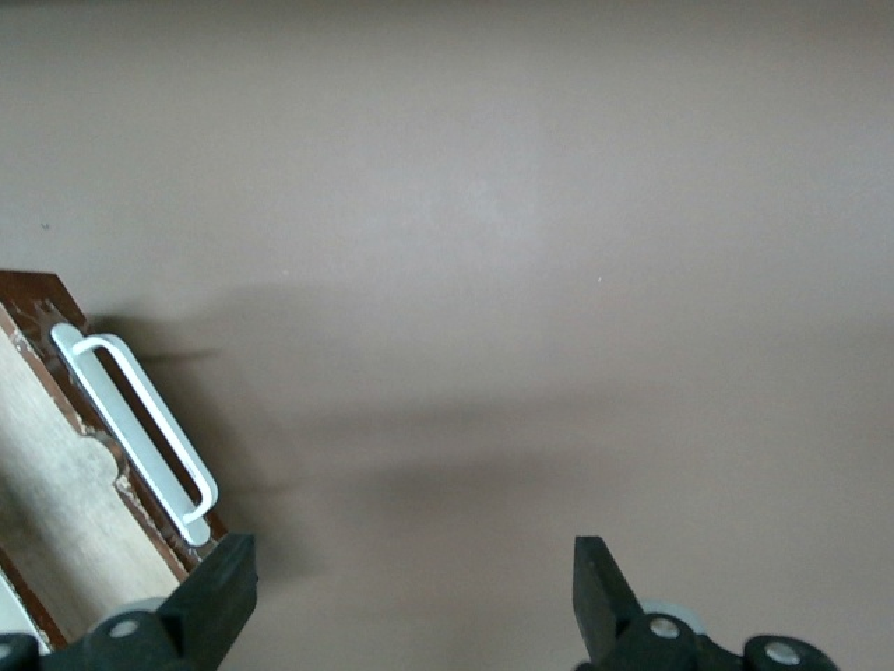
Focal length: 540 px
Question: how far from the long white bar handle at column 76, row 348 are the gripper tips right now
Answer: The fingertips are 40 centimeters from the long white bar handle at column 76, row 348.

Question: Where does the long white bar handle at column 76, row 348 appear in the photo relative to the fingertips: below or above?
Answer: The long white bar handle at column 76, row 348 appears above the fingertips in the photo.

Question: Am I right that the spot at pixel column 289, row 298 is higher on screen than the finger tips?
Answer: Yes.

